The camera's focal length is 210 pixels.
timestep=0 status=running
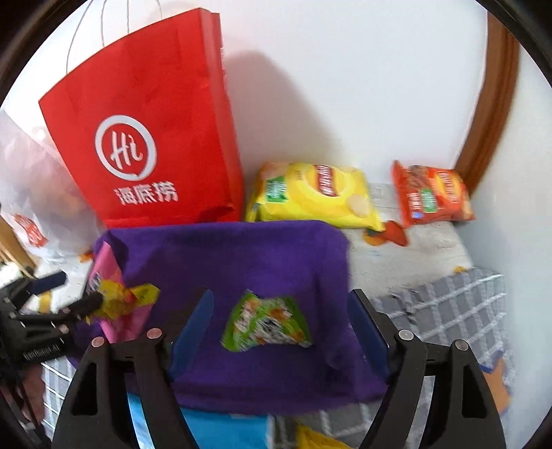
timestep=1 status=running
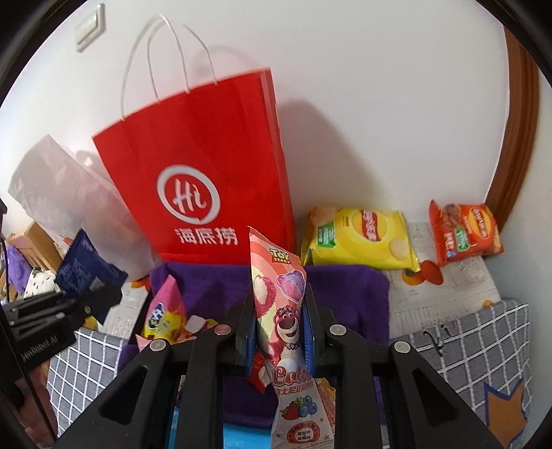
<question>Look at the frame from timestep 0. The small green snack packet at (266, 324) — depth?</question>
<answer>16.7cm</answer>
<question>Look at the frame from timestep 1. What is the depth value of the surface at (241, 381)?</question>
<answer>20.8cm</answer>
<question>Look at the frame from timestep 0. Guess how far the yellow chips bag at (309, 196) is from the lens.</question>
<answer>27.8cm</answer>
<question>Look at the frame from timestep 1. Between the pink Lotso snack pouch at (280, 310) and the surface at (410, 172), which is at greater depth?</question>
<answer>The surface at (410, 172)</answer>
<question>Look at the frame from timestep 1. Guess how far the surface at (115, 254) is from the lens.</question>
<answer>28.3cm</answer>
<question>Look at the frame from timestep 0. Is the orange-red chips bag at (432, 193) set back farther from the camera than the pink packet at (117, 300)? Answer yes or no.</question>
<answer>Yes</answer>
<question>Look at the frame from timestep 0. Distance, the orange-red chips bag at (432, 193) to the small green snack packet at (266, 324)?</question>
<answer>33.6cm</answer>
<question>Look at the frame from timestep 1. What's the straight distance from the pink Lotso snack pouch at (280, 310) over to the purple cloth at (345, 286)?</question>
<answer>20.7cm</answer>
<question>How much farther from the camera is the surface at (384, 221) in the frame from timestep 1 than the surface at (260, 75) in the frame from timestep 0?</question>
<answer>8.9cm</answer>
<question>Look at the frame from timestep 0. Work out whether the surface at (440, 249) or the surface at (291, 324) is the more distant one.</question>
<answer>The surface at (440, 249)</answer>
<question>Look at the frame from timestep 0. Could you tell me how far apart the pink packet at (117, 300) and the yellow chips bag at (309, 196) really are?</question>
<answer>26.5cm</answer>
